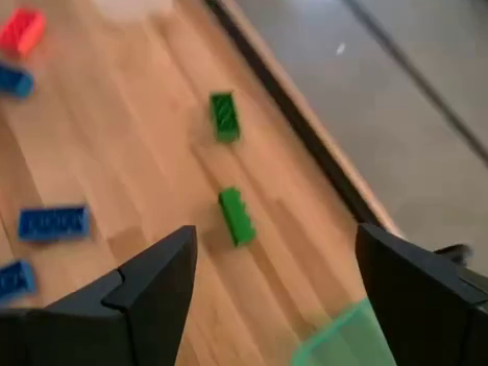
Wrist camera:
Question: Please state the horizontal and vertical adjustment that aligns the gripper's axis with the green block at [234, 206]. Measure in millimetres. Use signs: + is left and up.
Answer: [+28, -107]

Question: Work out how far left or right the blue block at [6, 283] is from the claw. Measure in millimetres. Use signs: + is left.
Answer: +246

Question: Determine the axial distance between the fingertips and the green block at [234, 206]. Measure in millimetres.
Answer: 253

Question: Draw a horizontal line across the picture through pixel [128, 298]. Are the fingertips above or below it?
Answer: above

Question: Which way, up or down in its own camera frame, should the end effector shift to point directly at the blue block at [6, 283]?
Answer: down

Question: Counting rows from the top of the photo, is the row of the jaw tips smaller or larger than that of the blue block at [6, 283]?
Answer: smaller

